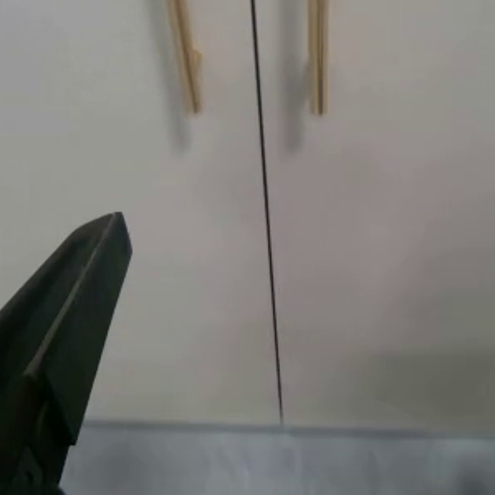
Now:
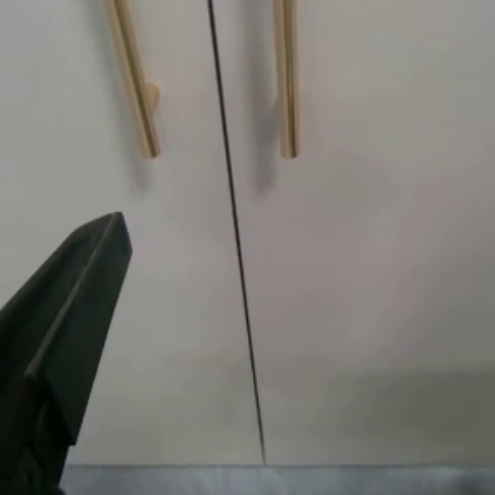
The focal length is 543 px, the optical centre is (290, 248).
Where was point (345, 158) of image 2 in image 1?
[365, 122]
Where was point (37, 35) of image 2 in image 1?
[99, 3]
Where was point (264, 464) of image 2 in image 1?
[281, 425]
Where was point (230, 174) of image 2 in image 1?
[262, 136]
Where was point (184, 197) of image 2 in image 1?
[219, 156]
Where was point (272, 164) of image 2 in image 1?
[301, 125]
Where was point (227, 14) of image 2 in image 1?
out of view
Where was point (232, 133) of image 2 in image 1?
[265, 96]
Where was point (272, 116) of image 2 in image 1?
[301, 81]
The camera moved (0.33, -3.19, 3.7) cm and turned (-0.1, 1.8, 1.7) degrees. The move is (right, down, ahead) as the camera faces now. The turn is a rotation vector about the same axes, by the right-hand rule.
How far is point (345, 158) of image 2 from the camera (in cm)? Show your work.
In image 1: (365, 122)
Lens distortion: small
With the camera's turn undone = (365, 122) rotated by (0.1, -1.8, -1.7) degrees = (344, 120)
Shift in y = 120 - 158 = -38 px
Pixels from centre = 120 - 248 = -128 px
Depth = (focal length · move down - pixels from centre · move ahead) / shift = (543 · (-3.19) - (-128) · 3.7) / (-38) = (-1732.17 - (-473.6)) / (-38) = -1258.57 / (-38) = 33.1 cm
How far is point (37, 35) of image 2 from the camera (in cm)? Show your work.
In image 1: (99, 3)
Lens distortion: small
With the camera's turn undone = (99, 3) rotated by (0.1, -1.8, -1.7) degrees = (72, 5)
Shift in x = 72 - 37 = 35 px
Pixels from centre = 72 - 290 = -218 px
Depth = (focal length · move right - pixels from centre · move ahead) / shift = (543 · 0.33 - (-218) · 3.7) / 35 = (179.19 - (-806.6)) / 35 = 985.79 / 35 = 28.2 cm
